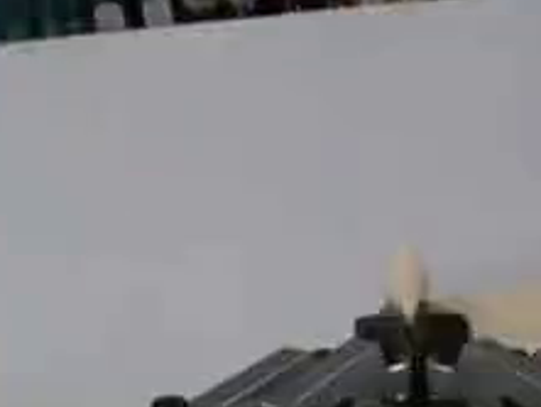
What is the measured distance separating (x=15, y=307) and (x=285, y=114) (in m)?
0.178

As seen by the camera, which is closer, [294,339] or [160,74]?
[294,339]

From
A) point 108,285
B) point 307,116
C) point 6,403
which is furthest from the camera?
point 307,116

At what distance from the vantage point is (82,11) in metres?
1.298

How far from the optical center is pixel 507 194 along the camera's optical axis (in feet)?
1.265

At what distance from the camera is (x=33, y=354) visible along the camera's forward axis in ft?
1.071

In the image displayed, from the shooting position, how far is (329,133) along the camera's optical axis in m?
0.435

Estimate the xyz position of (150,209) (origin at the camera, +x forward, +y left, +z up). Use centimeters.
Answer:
(39.2, 5.5, -0.2)

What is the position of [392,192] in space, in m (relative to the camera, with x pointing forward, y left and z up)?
(0.392, -0.060, 0.006)

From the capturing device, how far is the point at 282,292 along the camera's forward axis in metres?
0.343

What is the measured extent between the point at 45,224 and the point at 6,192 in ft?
0.119

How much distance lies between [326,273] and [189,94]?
16.9 centimetres

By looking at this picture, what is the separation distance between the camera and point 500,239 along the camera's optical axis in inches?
14.18

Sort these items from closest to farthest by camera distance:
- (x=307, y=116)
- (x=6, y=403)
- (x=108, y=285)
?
(x=6, y=403) < (x=108, y=285) < (x=307, y=116)

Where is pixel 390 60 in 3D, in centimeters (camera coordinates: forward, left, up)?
(49.5, -7.5, 8.9)

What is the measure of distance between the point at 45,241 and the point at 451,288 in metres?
0.181

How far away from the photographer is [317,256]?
35.9 cm

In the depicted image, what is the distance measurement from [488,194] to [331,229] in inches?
3.15

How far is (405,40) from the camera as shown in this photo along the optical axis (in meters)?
0.515

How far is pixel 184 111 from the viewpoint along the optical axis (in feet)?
1.497

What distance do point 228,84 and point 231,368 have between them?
0.694 ft

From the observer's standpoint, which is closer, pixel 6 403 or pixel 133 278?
pixel 6 403

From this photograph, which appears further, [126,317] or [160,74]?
[160,74]
